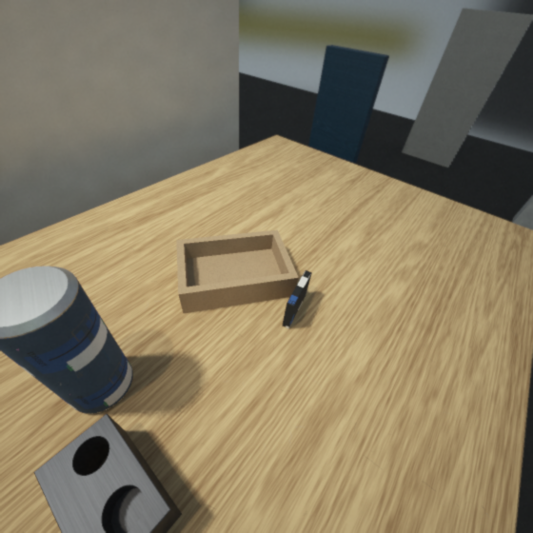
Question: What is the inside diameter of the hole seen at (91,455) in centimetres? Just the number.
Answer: 2

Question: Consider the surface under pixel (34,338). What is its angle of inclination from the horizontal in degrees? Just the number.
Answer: 90

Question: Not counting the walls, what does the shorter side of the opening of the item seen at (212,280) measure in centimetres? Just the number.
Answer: 7

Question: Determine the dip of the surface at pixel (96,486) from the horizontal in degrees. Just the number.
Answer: 0

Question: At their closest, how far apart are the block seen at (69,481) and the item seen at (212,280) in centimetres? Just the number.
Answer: 12

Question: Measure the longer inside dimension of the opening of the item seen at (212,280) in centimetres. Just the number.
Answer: 12

